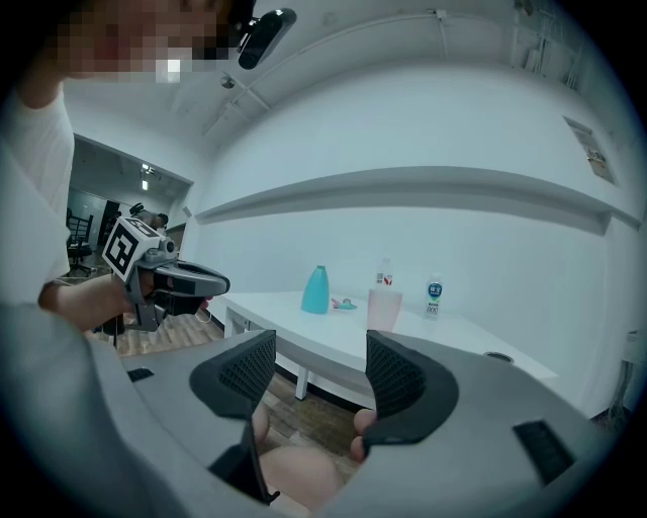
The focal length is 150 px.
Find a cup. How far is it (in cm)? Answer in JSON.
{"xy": [385, 303], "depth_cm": 30.8}
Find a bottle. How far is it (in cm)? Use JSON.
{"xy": [435, 286], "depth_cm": 47.6}
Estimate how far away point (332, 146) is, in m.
0.968
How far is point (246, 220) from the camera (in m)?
1.584
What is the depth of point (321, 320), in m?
0.383
